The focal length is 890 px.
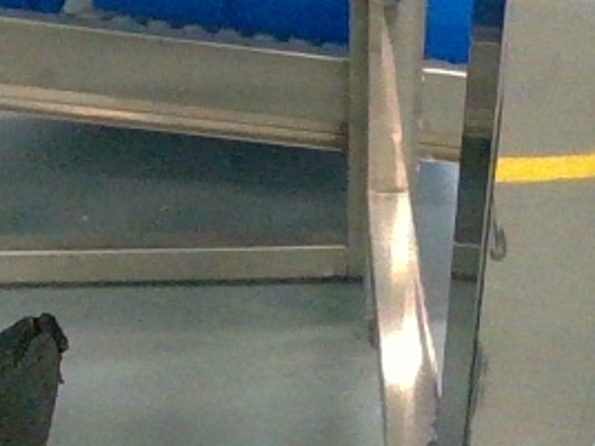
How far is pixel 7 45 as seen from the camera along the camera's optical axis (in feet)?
2.781

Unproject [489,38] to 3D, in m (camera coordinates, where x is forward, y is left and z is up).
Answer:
(0.193, -0.043, 0.041)

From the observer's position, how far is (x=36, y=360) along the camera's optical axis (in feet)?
0.331

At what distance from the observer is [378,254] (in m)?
0.752

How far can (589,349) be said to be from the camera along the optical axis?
0.234 meters

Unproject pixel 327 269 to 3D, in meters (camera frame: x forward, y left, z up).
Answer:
(0.950, -0.032, -0.048)

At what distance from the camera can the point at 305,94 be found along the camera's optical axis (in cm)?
87.8

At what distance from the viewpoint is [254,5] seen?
887 mm

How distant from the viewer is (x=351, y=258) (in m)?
0.935

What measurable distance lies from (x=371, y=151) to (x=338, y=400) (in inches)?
9.97

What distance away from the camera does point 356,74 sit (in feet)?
2.559

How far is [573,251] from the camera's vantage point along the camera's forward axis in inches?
8.46

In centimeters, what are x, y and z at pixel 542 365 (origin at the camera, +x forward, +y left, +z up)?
(23.9, -6.5, -3.8)
